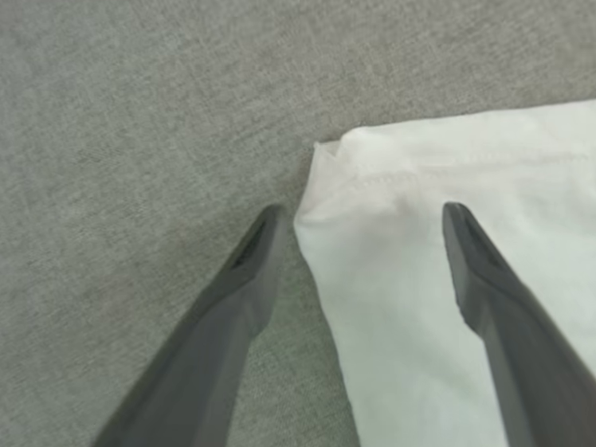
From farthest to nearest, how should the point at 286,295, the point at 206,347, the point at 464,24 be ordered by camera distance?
the point at 286,295 > the point at 464,24 > the point at 206,347

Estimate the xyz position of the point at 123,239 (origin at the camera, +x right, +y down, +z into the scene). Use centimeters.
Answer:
(-5.0, 0.4, 11.9)

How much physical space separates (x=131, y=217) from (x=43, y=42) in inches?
2.12

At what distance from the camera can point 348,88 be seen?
102 mm

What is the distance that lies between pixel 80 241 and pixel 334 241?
0.073m

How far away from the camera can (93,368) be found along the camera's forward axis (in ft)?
0.425

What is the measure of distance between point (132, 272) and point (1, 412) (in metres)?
0.068

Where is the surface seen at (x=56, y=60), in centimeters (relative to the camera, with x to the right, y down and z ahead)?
(-6.6, -4.5, 11.1)

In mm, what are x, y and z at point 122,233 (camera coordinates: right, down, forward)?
(-50, 2, 118)

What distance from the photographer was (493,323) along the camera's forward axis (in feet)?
0.242

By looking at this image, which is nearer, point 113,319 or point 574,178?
point 574,178

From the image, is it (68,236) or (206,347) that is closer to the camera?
(206,347)

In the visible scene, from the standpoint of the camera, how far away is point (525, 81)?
96 millimetres

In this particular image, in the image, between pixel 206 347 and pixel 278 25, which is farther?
pixel 278 25

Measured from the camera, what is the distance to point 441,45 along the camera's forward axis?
9.7 cm

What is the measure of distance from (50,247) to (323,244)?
0.260 ft

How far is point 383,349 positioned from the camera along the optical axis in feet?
0.390

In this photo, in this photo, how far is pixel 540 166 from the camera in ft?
0.330

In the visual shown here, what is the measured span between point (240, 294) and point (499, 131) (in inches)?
3.15

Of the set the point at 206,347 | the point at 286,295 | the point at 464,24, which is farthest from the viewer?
the point at 286,295

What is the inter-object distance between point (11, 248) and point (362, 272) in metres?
0.103

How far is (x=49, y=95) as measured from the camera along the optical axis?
0.113 meters

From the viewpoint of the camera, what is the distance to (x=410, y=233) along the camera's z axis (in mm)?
110
